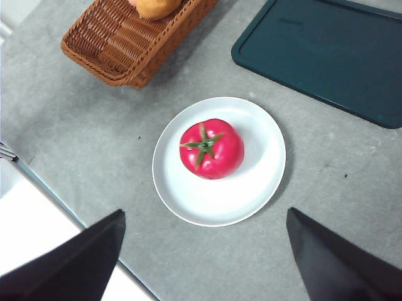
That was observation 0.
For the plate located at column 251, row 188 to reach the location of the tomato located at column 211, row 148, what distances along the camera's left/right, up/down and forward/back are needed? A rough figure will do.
Left 5 centimetres, up 5 centimetres and back 2 centimetres

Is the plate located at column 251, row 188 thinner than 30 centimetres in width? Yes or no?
Yes

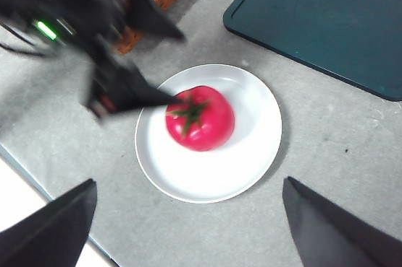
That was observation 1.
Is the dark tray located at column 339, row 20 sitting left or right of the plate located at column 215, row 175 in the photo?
Right

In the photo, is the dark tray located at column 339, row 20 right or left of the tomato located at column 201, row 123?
Right

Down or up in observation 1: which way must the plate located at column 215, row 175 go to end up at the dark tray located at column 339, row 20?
Up

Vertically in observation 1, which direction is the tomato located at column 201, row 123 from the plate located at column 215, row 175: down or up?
Up

